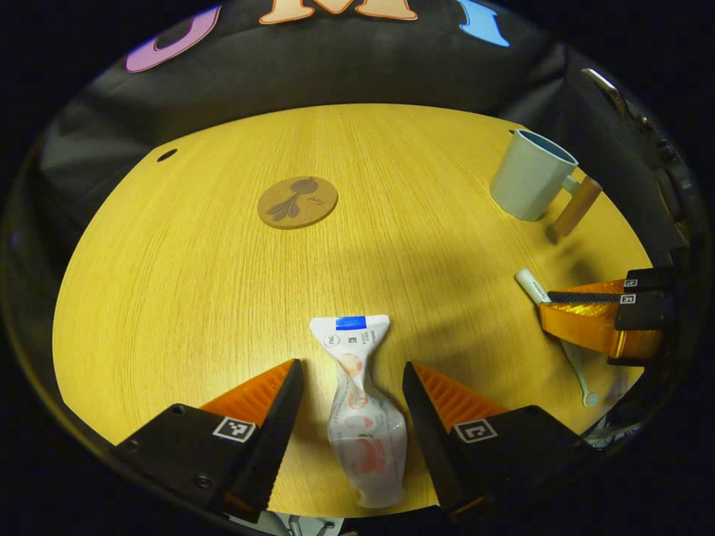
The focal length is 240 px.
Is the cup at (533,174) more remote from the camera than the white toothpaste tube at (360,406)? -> yes
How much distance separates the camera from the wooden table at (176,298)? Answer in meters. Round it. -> 0.17 m
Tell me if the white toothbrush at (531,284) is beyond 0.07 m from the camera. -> yes
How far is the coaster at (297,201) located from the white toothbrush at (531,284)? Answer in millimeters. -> 240 mm
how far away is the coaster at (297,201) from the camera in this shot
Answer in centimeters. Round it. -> 23 cm
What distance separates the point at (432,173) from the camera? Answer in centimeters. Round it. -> 27 cm
